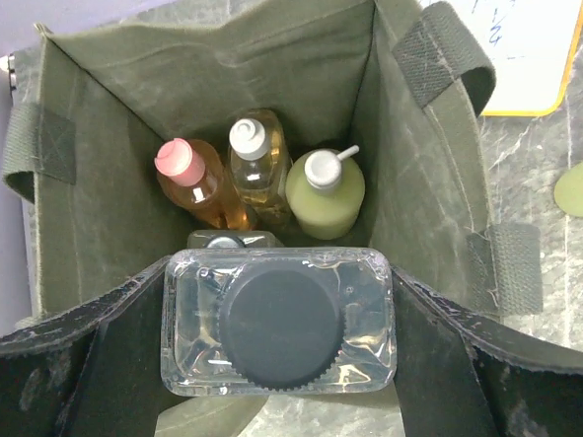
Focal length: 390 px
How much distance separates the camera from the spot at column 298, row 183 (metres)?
0.361 metres
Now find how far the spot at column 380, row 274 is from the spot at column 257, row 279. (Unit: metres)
0.040 metres
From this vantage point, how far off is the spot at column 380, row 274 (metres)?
0.122 metres
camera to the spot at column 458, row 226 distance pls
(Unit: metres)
0.208 metres
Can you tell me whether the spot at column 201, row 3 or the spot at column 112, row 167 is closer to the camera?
The spot at column 112, row 167
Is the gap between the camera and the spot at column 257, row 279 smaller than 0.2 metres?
Yes
